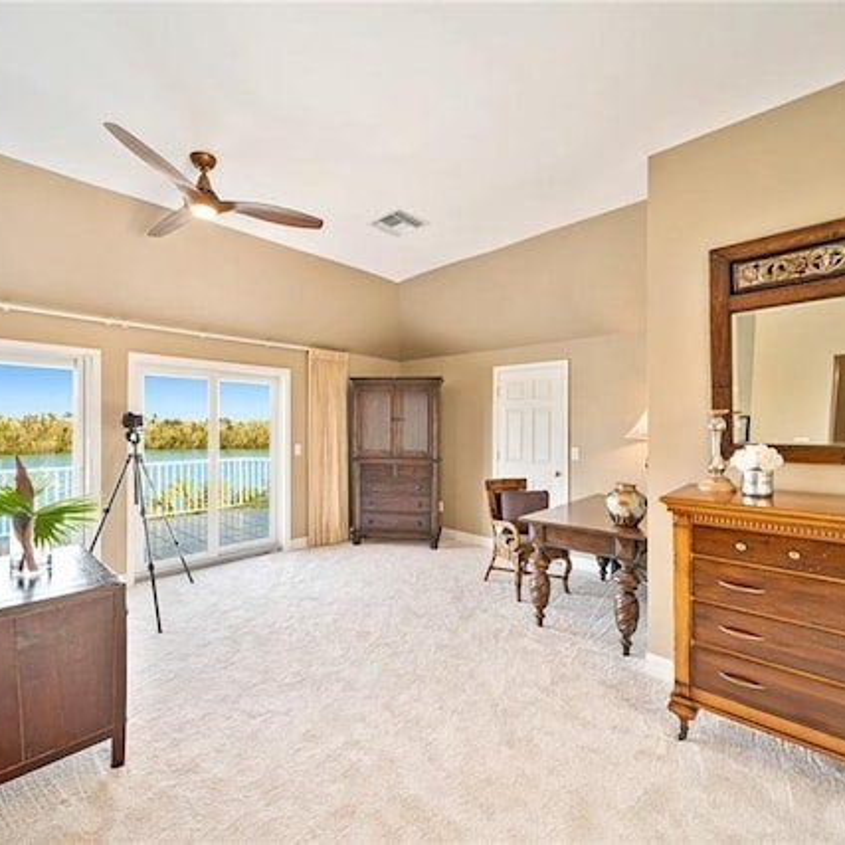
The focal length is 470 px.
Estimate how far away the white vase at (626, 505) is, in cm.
293.9
